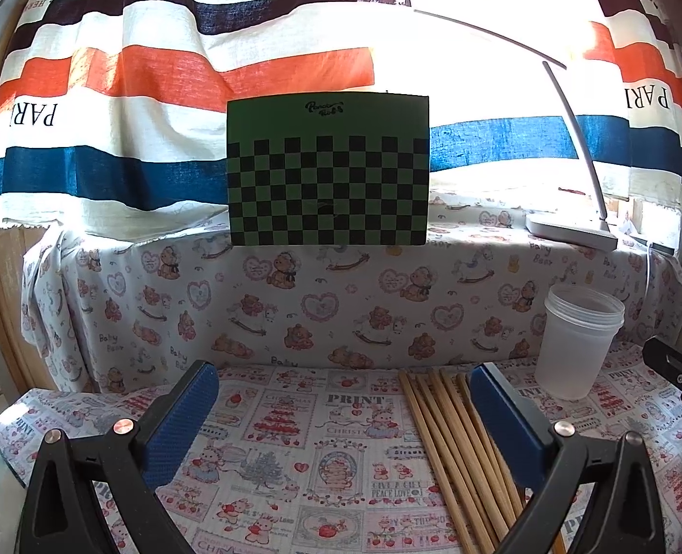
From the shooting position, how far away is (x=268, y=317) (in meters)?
0.30

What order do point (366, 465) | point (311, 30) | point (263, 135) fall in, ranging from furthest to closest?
1. point (311, 30)
2. point (263, 135)
3. point (366, 465)

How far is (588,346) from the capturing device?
8.10 inches

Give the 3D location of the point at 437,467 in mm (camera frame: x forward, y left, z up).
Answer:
(180, -71, -141)

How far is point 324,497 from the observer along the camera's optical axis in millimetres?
162

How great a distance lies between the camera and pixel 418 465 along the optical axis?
0.19 meters

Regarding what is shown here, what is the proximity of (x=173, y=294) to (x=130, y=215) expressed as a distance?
0.11 metres

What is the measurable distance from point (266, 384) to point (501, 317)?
0.875ft

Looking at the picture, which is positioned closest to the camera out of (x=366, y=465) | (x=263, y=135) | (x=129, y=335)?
(x=366, y=465)

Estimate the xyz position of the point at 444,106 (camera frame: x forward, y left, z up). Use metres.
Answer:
(0.342, -0.141, 0.233)

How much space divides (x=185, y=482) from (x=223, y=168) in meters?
0.32

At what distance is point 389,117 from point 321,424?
0.27m

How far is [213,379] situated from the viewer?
0.318 ft

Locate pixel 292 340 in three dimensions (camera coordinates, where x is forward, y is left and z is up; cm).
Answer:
(30.7, 5.1, -6.7)

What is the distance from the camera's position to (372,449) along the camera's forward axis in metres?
0.21

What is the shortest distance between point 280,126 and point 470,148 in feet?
0.88

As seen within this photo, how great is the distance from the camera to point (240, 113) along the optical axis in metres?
0.22

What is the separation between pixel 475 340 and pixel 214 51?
457mm

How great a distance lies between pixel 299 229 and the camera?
25.1cm

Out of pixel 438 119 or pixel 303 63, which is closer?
pixel 303 63

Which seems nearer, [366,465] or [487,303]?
[366,465]

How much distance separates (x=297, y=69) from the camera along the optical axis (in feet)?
0.90

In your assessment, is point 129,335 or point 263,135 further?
point 129,335
